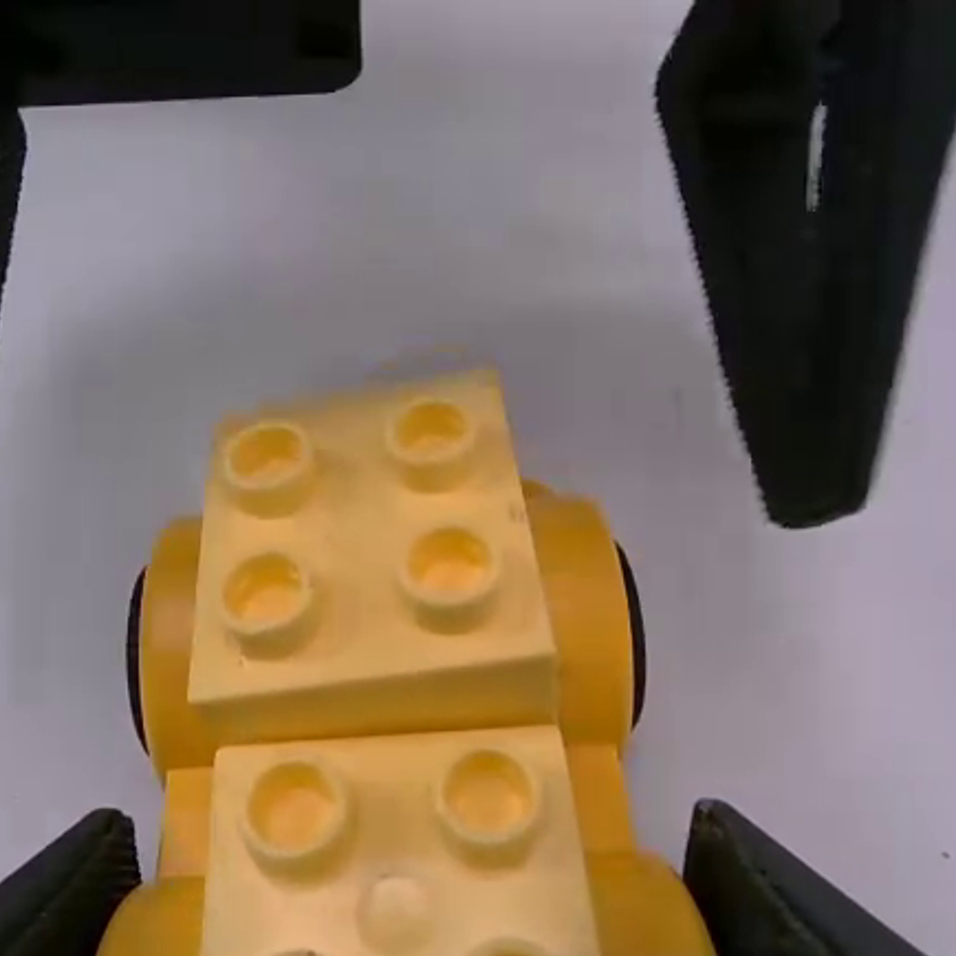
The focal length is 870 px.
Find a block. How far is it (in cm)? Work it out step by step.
Pixel: (395, 902)
Edge pixels: (205, 892), (587, 892)
Span in pixels = 587 - 205 = 382 px
Real span ~ 3.1 cm
Distance = focal length * real span / span in pixels = 870 * 3.1 / 382 = 7.1 cm
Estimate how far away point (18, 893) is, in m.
0.07
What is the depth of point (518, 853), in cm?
7.0
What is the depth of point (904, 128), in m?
0.08
